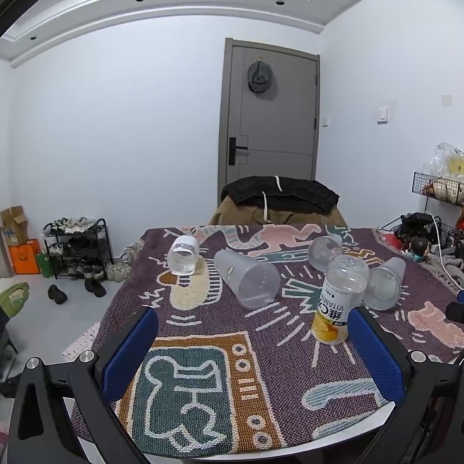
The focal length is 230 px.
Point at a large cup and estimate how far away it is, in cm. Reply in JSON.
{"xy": [254, 281], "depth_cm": 36.5}
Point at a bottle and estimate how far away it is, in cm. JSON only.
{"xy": [346, 277], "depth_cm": 26.3}
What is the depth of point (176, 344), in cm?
29.1
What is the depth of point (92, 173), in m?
1.504
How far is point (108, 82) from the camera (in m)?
1.244
